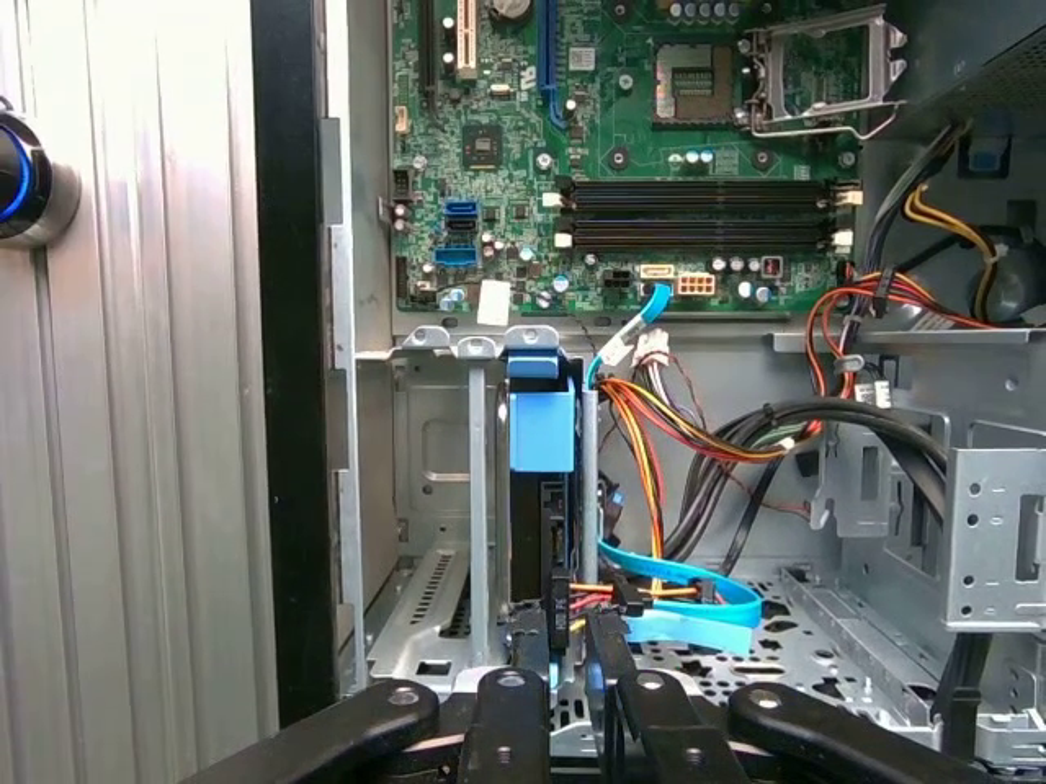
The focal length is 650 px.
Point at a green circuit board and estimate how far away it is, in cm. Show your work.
Pixel: (484, 146)
Edges: (394, 157), (855, 157)
Apparent size = 855 - 394 = 461 px
True size ≈ 24.4 cm
Distance from the camera = focal length · true size / apparent size = 650 · 24.4 / 461 = 34.4 cm
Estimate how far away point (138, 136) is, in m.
0.367
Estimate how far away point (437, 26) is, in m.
0.339
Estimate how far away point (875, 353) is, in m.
0.323
